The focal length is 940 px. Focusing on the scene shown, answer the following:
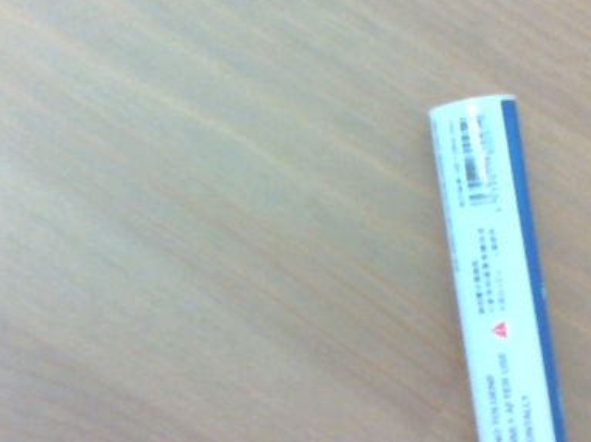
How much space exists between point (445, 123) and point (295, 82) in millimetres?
32

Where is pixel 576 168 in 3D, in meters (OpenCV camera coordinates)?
(0.059, -0.011, 0.205)

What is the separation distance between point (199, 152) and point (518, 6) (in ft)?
0.247

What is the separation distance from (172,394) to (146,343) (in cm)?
1.2

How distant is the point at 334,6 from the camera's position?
0.198 metres

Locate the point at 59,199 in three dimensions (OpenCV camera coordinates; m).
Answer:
(-0.048, -0.004, 0.190)

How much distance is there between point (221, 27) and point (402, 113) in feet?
0.139

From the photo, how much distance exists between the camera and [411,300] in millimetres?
199

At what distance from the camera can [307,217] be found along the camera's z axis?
0.196 meters

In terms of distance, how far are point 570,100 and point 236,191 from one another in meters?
0.074

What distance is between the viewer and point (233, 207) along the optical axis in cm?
19.4

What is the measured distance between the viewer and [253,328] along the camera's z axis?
19.4 centimetres

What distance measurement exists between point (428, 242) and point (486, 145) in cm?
2.6

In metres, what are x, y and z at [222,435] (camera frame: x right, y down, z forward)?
(-0.015, 0.043, 0.193)

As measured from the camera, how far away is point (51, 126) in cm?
19.0

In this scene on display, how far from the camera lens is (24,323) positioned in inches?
7.42

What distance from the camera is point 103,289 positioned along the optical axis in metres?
0.190

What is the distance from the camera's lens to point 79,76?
19.1 cm
